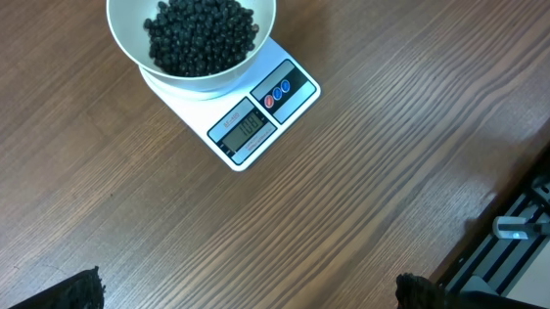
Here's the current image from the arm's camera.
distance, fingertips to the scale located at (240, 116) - 30 cm
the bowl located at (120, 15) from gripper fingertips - 33 cm
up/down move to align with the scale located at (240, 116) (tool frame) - down by 3 cm
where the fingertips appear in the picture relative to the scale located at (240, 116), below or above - below
